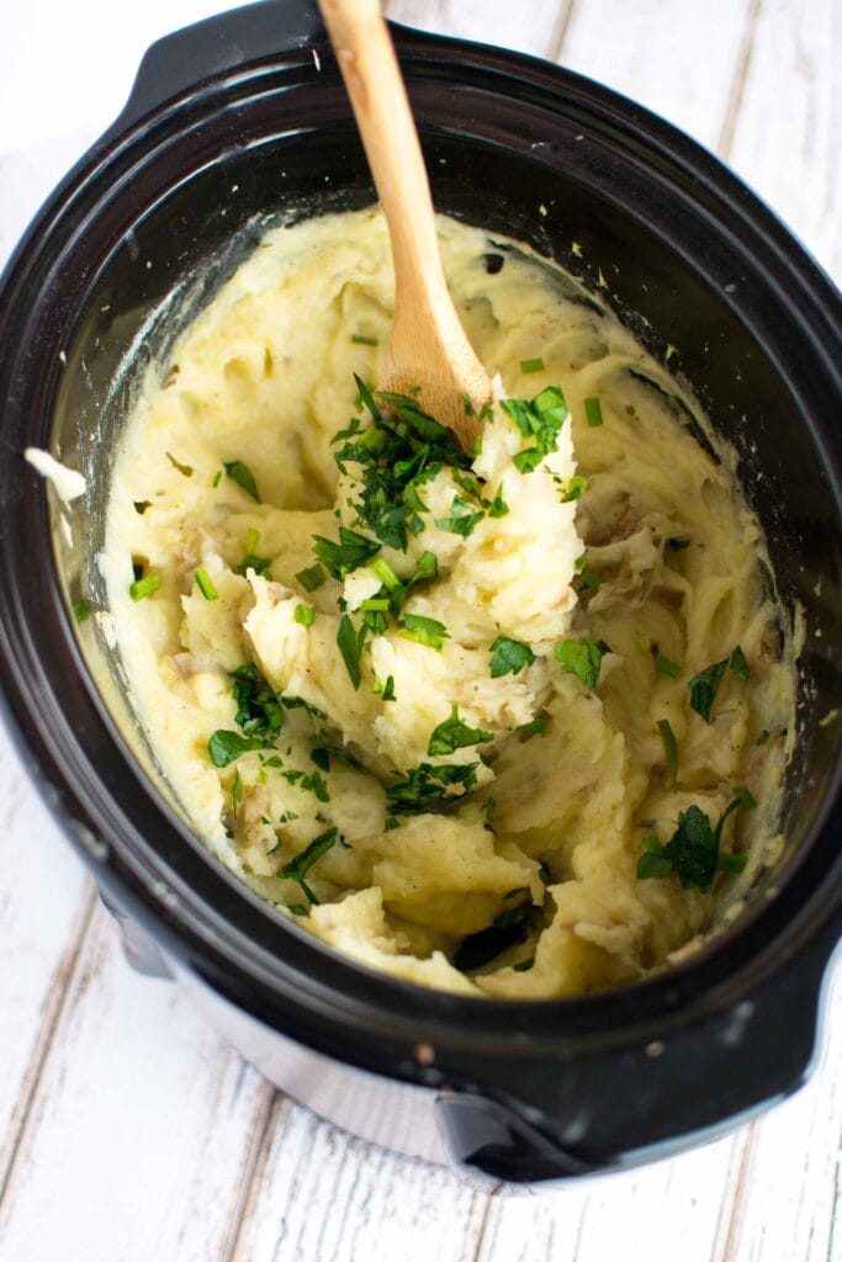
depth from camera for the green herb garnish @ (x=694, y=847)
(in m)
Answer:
0.538
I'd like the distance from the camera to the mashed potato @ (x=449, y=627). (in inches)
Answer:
21.6
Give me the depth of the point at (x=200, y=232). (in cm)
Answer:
57.4
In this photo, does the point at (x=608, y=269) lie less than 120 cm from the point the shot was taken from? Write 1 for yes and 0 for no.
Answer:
1
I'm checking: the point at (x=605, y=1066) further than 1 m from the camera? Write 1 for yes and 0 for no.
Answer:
0
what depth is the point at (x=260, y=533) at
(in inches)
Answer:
23.1
